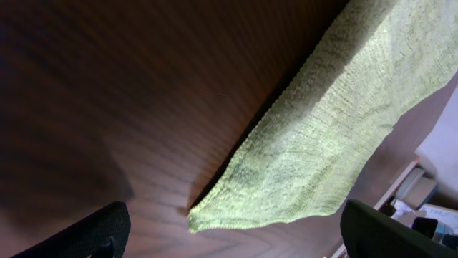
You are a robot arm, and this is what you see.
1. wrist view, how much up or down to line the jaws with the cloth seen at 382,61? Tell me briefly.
Around 3.9 centimetres up, I think.
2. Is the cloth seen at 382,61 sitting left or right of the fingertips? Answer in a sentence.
It's right for the cloth seen at 382,61.
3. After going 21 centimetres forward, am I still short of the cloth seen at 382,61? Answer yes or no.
No.
